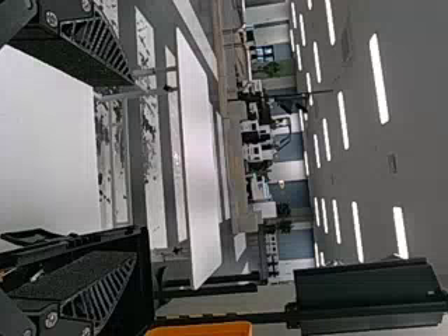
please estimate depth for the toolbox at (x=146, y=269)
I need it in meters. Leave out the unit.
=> 0.55
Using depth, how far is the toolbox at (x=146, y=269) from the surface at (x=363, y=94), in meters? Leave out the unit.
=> 5.27
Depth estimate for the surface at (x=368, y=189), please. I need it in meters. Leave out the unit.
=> 5.11
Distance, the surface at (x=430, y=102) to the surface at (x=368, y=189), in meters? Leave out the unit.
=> 2.50
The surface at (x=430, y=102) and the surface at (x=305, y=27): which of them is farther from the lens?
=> surface at (x=305, y=27)
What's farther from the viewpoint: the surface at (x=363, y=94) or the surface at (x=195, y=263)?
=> surface at (x=363, y=94)
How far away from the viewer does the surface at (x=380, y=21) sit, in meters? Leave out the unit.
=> 3.98
